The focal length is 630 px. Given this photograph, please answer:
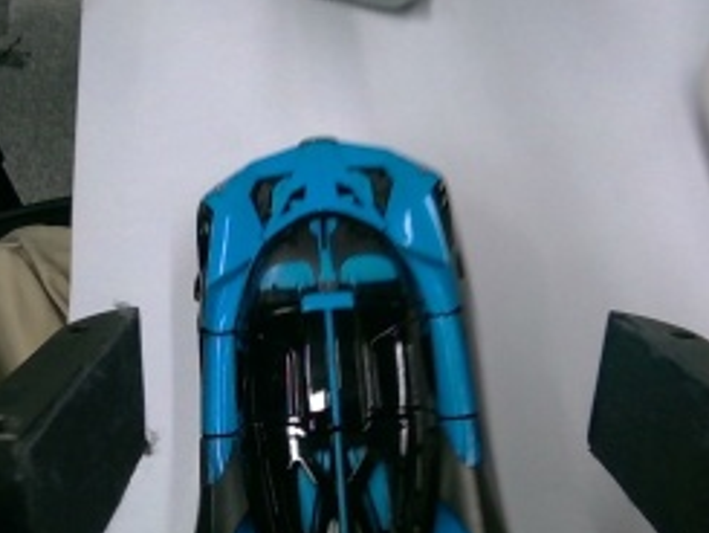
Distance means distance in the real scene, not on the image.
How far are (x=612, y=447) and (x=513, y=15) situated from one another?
0.174m

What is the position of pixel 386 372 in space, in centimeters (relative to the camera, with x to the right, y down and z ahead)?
(0.7, 2.3, 13.8)

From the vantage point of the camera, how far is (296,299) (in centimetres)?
14.7

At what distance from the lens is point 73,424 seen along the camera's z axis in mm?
72

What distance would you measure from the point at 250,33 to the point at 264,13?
0.036 ft

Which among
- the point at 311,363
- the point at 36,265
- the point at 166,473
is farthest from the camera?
the point at 36,265

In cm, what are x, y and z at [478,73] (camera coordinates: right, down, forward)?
(4.1, -6.4, 21.6)

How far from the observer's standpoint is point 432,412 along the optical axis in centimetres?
13.6

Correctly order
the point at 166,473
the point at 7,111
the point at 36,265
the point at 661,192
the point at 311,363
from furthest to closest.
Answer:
the point at 7,111, the point at 36,265, the point at 661,192, the point at 166,473, the point at 311,363

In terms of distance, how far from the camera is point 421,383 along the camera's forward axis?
0.139m

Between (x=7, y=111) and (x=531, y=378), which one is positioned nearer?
(x=531, y=378)

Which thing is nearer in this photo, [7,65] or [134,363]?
[134,363]

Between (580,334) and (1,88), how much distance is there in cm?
129.1

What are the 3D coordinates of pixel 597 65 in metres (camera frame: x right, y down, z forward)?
(0.079, -0.066, 0.216)

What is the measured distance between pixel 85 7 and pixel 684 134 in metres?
0.216

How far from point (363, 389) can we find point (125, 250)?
95 mm

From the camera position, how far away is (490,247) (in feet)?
0.606

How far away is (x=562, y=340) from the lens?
0.171m

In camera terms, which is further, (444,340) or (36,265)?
(36,265)

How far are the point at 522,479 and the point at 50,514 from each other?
11.8 cm

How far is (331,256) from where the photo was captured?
15.7 centimetres

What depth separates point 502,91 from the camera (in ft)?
0.695

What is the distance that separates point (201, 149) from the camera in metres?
0.206
